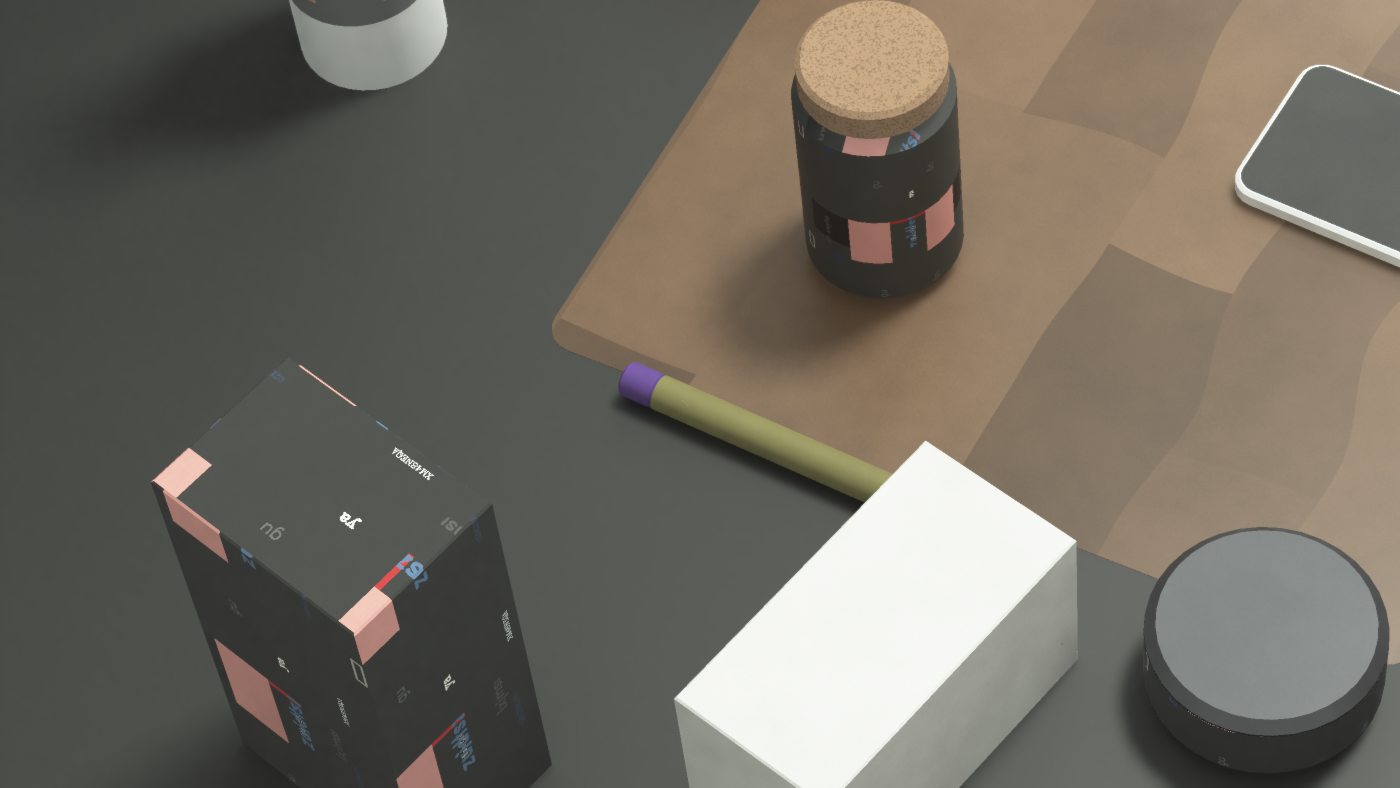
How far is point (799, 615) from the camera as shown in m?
1.37

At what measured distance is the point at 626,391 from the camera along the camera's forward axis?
59.78 inches

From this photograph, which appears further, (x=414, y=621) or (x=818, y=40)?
(x=818, y=40)

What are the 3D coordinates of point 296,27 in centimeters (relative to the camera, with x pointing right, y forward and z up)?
(-16.2, 162.3, 14.7)

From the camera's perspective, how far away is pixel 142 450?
1533mm

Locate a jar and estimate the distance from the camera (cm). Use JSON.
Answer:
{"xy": [878, 149], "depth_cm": 146.4}

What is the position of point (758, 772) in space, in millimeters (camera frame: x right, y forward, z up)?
(20, 1352, -126)

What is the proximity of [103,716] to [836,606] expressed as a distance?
0.28 metres

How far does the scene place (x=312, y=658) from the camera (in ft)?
4.34

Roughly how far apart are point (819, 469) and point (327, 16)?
0.28 metres

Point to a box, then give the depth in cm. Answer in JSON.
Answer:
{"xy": [352, 598], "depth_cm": 128.3}

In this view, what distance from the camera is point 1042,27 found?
1613 mm

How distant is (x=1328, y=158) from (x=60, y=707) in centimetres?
52.3

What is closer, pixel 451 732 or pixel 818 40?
pixel 451 732

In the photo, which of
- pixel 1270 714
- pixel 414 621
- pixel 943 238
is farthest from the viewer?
pixel 943 238

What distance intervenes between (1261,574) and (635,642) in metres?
0.23

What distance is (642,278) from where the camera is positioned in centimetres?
155.9

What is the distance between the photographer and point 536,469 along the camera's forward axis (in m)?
1.51

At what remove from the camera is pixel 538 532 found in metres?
1.50
